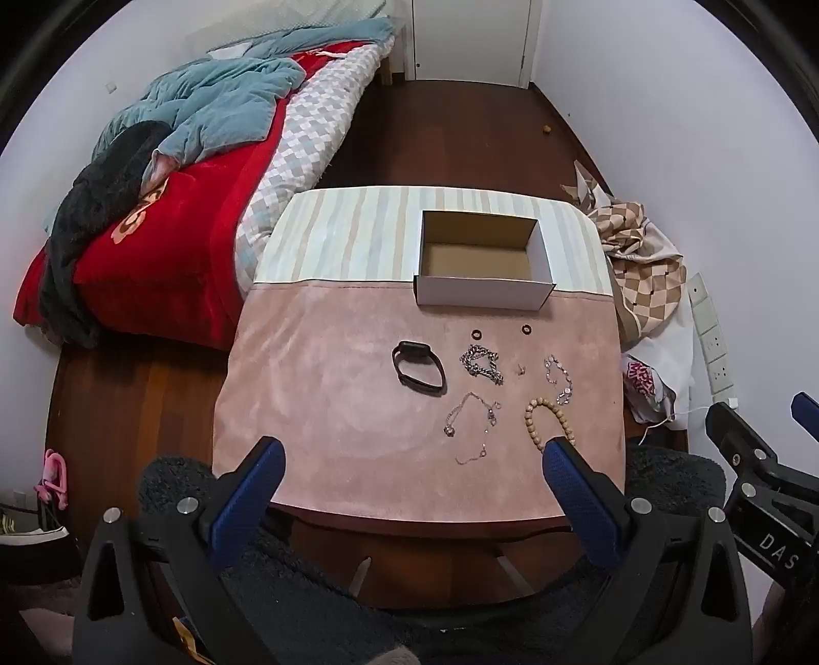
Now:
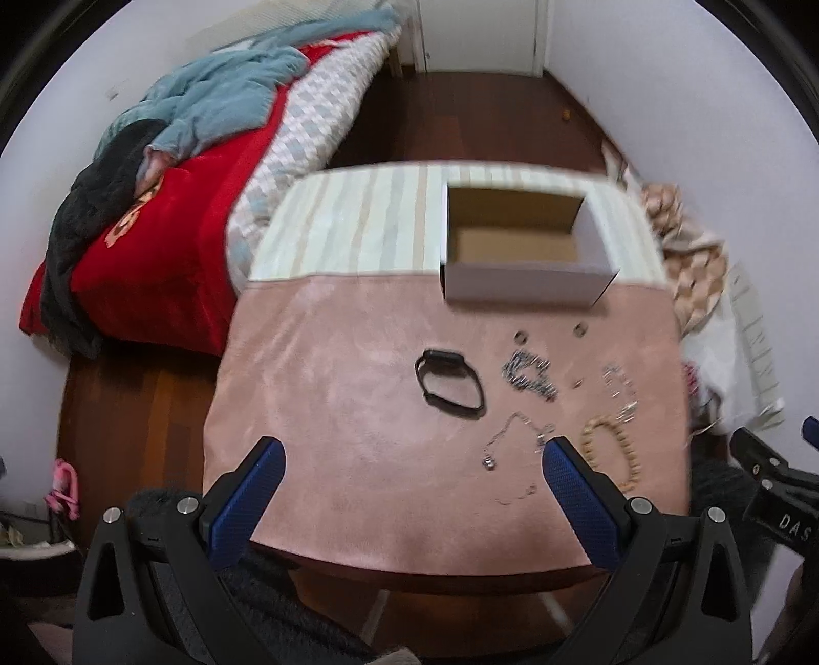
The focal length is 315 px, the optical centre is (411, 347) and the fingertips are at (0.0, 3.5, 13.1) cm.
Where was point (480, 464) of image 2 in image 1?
[442, 431]
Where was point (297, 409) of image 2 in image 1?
[297, 388]
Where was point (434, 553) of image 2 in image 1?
[405, 502]
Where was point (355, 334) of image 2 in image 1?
[345, 328]
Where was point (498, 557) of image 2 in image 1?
[456, 507]
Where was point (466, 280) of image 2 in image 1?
[433, 289]
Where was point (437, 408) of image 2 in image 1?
[408, 387]
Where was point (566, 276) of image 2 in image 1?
[516, 286]
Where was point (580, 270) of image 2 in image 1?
[527, 281]
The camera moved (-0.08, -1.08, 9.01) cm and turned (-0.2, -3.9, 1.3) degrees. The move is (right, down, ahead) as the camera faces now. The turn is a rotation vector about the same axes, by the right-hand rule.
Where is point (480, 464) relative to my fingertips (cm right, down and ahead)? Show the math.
In image 1: (442, 431)
Lens distortion: too large to triangulate
Depth ≈ 27.5 cm
Right of the camera ≈ 6.4 cm
Down from the camera ≈ 10.9 cm
Offset = (right, down, depth) - fingertips = (6.4, 10.9, 27.5) - (0.0, 3.5, 13.1) = (6.4, 7.4, 14.4) cm
Would the fingertips close on that exact spot? no
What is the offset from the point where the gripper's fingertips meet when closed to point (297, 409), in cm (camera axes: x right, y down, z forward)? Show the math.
In image 1: (297, 388)
Lens distortion: small
With the camera's turn undone = (297, 388) rotated by (0.2, 3.9, -1.3) degrees = (322, 388)
Parallax in x = 322 - 297 = 25 px
Pixels from centre = 322 - 411 = -89 px
Depth = (focal length × move right - pixels from centre × move ahead) / parallax = (315 × (-0.08) - (-89) × 9.01) / 25 = (-25.2 - (-801.89)) / 25 = 776.69 / 25 = 31.1 cm
Right of the camera ≈ -12.0 cm
Down from the camera ≈ 6.6 cm
Offset = (right, down, depth) - fingertips = (-12.0, 6.6, 31.1) - (0.0, 3.5, 13.1) = (-12.0, 3.1, 18.0) cm
Would the fingertips close on that exact spot? no
